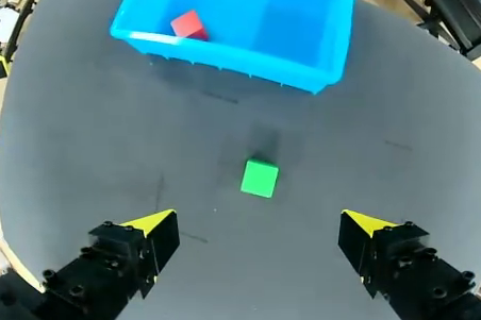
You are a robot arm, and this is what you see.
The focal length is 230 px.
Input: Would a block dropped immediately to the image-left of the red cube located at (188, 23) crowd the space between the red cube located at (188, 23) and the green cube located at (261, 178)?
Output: no
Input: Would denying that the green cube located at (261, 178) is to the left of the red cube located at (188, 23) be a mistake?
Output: no
